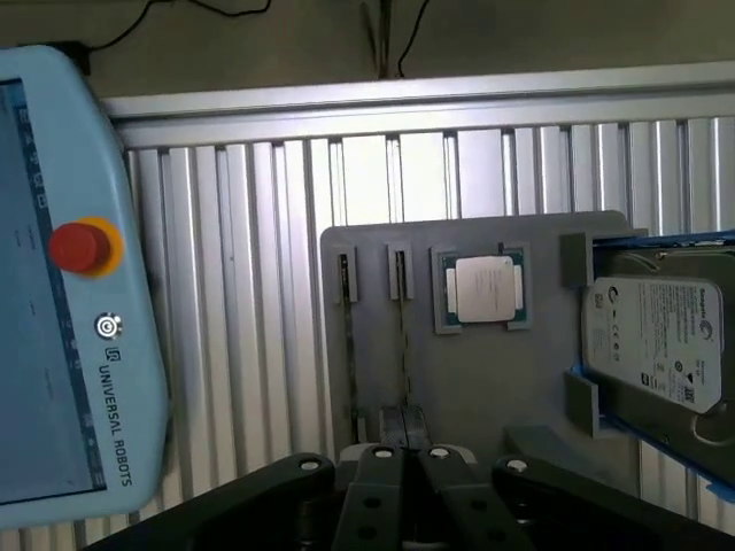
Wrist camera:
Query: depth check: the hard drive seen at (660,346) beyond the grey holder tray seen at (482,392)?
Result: no
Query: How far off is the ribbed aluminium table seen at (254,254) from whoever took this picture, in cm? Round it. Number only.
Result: 32
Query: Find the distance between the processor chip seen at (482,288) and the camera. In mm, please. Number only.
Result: 293
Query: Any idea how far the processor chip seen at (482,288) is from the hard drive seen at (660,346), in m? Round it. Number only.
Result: 0.10
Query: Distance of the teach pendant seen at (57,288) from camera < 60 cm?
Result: yes
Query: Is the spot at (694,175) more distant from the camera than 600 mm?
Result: no
